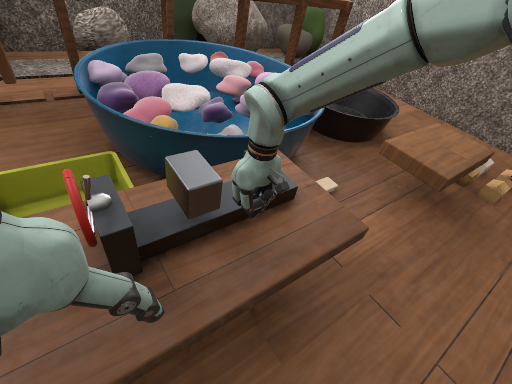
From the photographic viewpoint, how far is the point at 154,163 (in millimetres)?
1228

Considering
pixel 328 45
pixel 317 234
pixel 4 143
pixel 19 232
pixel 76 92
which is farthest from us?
pixel 76 92

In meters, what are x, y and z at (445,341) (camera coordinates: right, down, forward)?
(0.671, 0.529, 0.953)

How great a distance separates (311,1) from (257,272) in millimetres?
2639

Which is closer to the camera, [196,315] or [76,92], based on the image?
[196,315]

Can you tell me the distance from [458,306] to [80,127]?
2.054 meters

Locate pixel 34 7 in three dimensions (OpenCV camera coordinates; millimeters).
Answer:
(-1718, -1431, 2088)

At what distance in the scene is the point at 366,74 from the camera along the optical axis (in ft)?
1.047

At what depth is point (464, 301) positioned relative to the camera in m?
1.091

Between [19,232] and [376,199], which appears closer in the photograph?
[19,232]

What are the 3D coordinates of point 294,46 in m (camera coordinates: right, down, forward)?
(0.369, -1.396, 2.583)

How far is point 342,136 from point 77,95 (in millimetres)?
1815

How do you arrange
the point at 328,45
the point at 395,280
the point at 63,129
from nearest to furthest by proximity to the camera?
the point at 328,45
the point at 395,280
the point at 63,129

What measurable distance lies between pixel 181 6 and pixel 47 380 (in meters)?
2.894

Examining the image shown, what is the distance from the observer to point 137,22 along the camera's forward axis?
8.307 feet

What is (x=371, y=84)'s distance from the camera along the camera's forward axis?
0.337m

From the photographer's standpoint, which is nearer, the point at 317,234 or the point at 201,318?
the point at 201,318

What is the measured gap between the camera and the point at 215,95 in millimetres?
2136

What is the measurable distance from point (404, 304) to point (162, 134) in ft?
3.776

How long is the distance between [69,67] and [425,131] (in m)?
2.552

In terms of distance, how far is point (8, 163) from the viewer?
1.250m

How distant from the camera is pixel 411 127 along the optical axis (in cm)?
234.5

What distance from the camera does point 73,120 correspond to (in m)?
1.594
